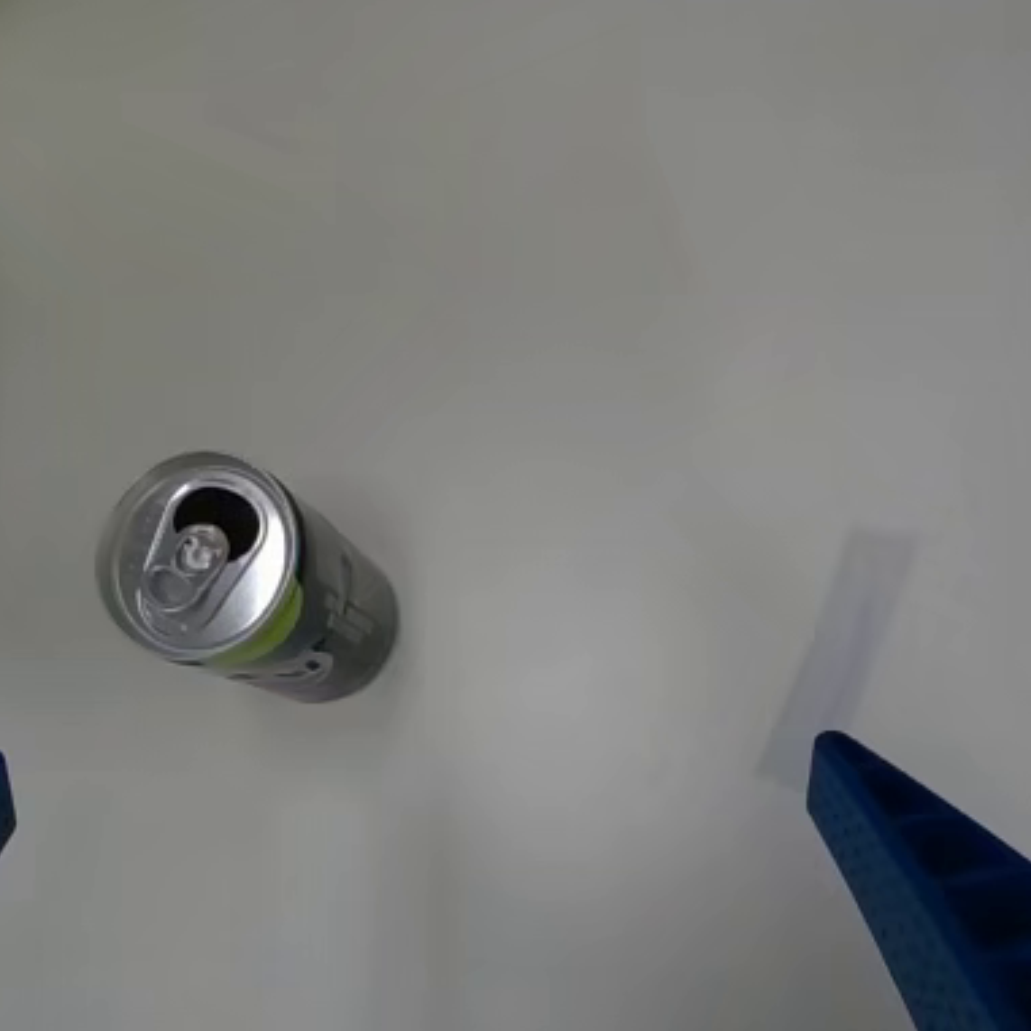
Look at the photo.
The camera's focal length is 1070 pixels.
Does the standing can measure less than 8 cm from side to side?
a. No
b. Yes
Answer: b
